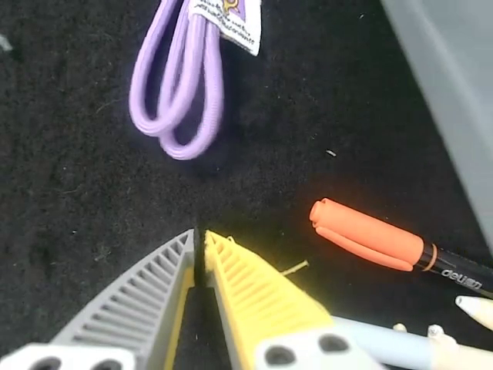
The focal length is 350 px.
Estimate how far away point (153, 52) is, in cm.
13.8
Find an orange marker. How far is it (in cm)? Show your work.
Pixel: (367, 237)
Edge pixels: (395, 268), (410, 232)
Apparent size = √((410 - 395)² + (268 - 232)²) = 39 px
Real size ≈ 1.4 cm
Distance from the camera = focal length × real size / apparent size = 350 × 1.4 / 39 = 12.6 cm
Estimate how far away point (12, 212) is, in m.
0.14
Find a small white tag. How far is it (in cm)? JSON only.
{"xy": [236, 17], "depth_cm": 13.4}
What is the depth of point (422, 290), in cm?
13.5
